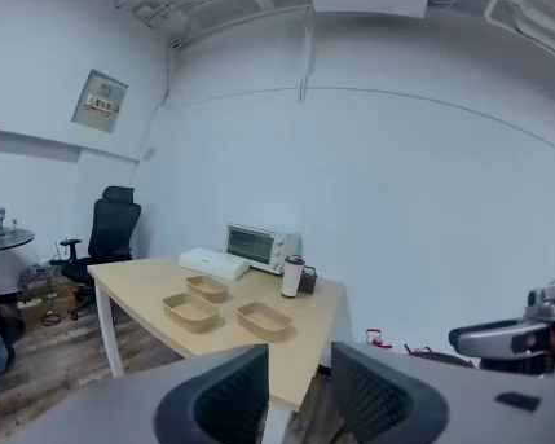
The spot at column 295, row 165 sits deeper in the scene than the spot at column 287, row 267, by 22 inches.
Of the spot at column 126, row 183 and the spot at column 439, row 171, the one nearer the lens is the spot at column 439, row 171.
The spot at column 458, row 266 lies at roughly 36 inches from the camera.
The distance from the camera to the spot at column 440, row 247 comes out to 38 inches.
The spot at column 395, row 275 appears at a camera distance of 42 inches.
